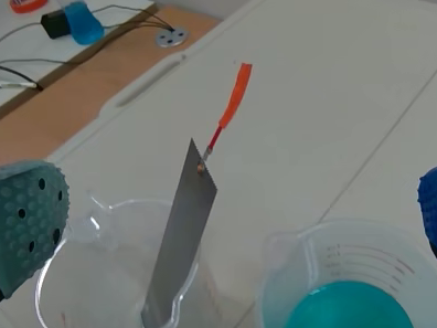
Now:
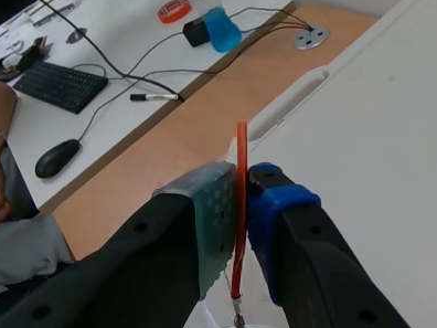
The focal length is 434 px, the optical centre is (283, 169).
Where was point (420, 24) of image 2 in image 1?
[259, 22]
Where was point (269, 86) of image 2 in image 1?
[132, 78]
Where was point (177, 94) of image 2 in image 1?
[35, 83]
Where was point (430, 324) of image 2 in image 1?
[257, 221]
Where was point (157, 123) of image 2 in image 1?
[12, 110]
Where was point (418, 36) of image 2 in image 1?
[257, 31]
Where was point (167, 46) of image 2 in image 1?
[22, 36]
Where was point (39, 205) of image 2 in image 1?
out of view
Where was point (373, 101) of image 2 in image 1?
[221, 76]
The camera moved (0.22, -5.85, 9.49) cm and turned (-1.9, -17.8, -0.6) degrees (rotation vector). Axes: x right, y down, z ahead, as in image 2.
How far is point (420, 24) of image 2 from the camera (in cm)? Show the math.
In image 1: (259, 22)
Lens distortion: small
With the camera's turn undone = (259, 22) rotated by (1.9, 17.8, 0.6) degrees = (399, 1)
Parallax in y = 1 - 24 = -23 px
Pixels from centre = 1 - 169 = -168 px
Depth = (focal length × move down - pixels from centre × move ahead) / parallax = (434 × (-5.85) - (-168) × 9.49) / (-23) = (-2538.9 - (-1594.32)) / (-23) = -944.58 / (-23) = 41.1 cm
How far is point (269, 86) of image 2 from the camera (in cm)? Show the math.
In image 1: (132, 78)
Lens distortion: small
With the camera's turn undone = (132, 78) rotated by (1.9, 17.8, 0.6) degrees = (273, 67)
Parallax in y = 67 - 86 = -19 px
Pixels from centre = 67 - 169 = -102 px
Depth = (focal length × move down - pixels from centre × move ahead) / parallax = (434 × (-5.85) - (-102) × 9.49) / (-19) = (-2538.9 - (-967.98)) / (-19) = -1570.92 / (-19) = 82.7 cm
